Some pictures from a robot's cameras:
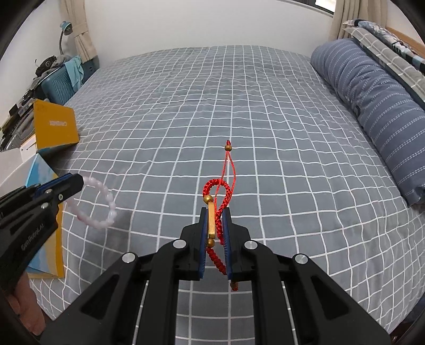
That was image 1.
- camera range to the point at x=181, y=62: 68.3 cm.
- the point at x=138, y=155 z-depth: 31.9 cm.
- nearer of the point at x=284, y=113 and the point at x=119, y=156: The point at x=119, y=156.
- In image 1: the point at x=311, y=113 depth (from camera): 41.9 cm.
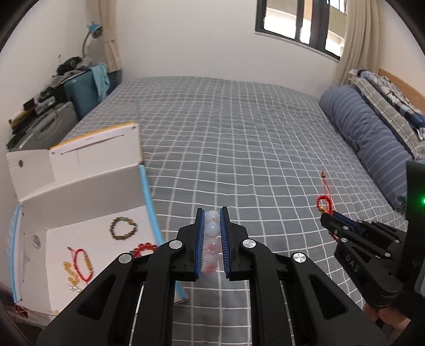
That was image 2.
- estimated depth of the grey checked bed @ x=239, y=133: 60.4 cm.
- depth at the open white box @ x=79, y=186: 23.3 cm.
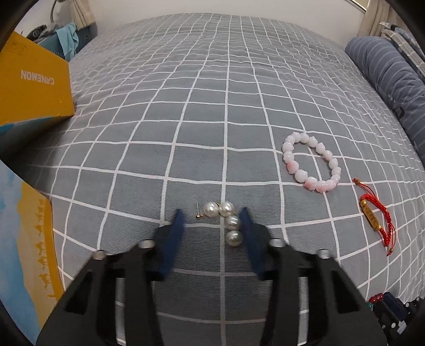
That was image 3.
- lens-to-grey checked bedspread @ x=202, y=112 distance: 18.1 cm.
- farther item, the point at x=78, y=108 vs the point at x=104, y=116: The point at x=78, y=108.
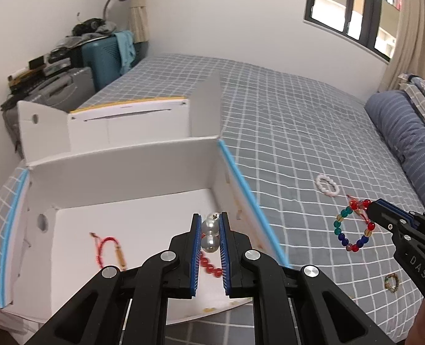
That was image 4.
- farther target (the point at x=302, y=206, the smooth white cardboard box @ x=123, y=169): The point at x=302, y=206.
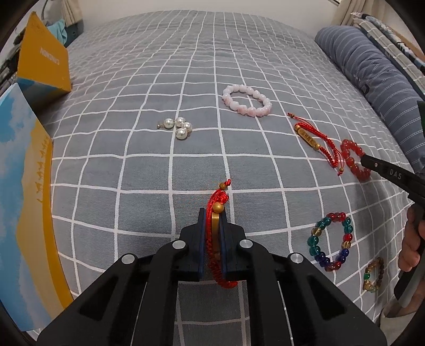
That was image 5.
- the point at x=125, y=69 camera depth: 25.4 cm.
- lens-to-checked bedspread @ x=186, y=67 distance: 25.9 cm.
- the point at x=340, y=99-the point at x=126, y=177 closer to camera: The point at x=126, y=177.
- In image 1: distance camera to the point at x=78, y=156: 32.8 cm.
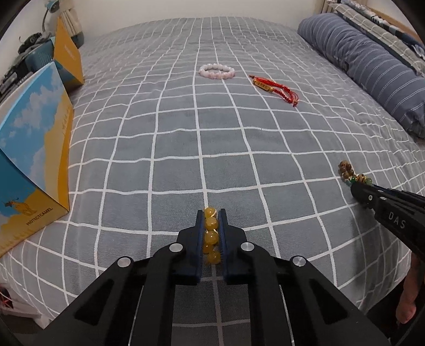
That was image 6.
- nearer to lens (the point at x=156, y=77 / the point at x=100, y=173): The point at x=100, y=173.
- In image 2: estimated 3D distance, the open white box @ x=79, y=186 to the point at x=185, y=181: 25.0 cm.
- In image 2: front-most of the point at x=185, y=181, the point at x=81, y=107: The point at x=185, y=181.
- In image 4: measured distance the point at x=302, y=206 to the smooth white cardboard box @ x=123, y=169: 34.7 cm.
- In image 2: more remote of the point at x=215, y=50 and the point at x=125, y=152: The point at x=215, y=50.
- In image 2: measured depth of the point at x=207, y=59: 90.7 cm.
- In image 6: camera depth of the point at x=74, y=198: 13.3 cm.
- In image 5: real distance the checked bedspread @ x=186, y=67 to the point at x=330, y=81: 45.0 cm.
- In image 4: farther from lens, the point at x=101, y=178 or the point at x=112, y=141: The point at x=112, y=141.
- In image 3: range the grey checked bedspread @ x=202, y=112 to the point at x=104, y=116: 13.9 cm.
